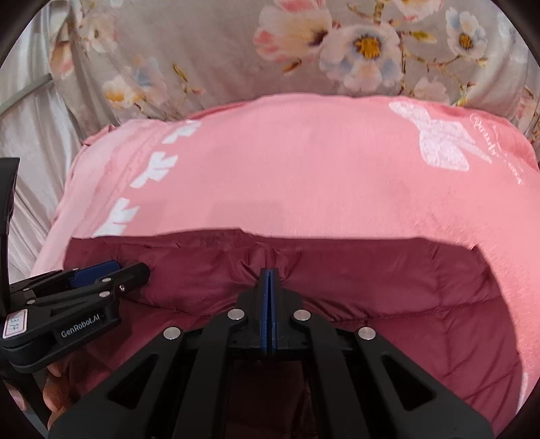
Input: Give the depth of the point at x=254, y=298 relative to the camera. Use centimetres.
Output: 9 centimetres
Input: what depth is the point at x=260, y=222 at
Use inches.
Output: 10 inches
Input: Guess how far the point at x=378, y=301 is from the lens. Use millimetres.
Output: 121 millimetres
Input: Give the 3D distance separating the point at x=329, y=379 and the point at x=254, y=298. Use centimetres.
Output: 5 centimetres
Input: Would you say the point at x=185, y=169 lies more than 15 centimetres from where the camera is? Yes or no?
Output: Yes
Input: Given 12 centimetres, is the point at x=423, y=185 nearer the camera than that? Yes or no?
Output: No
